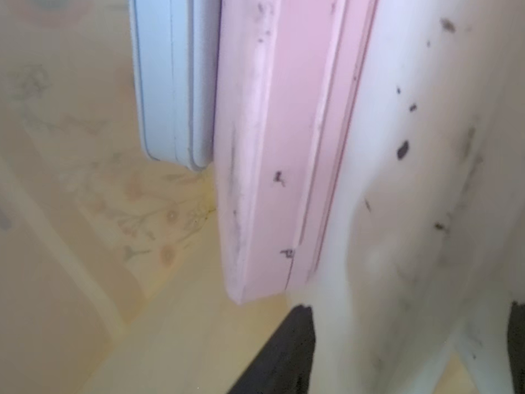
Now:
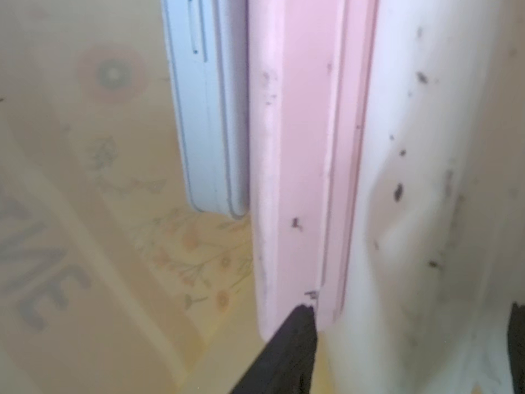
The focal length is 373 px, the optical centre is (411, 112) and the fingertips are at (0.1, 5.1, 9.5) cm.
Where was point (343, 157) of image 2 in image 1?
[337, 110]
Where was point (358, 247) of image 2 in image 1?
[340, 207]
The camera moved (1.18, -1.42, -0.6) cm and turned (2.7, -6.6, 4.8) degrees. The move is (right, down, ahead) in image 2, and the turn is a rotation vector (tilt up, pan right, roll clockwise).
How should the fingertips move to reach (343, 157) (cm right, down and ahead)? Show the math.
Same point in image 1: (337, 110)
Lens distortion: small, but non-square pixels can throw off triangulation
Depth by eye ≈ 11.4 cm
Right of the camera = (x - centre x) * depth / focal length = (343 - 411) * 11.4 / 373 = -2.1 cm
Down from the camera = (y - centre y) * depth / focal length = (157 - 112) * 11.4 / 373 = 1.4 cm
Offset = (right, down, depth) - fingertips = (-2.1, 1.4, 11.4) - (0.1, 5.1, 9.5) = (-2.2, -3.7, 1.9) cm
Between the fingers? no
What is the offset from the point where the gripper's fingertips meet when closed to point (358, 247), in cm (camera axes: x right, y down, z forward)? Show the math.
Same point in image 1: (340, 207)
Lens distortion: small, but non-square pixels can throw off triangulation
Depth by eye ≈ 11.9 cm
Right of the camera ≈ -1.7 cm
Down from the camera ≈ 4.0 cm
Offset = (right, down, depth) - fingertips = (-1.7, 4.0, 11.9) - (0.1, 5.1, 9.5) = (-1.8, -1.1, 2.4) cm
Between the fingers? no
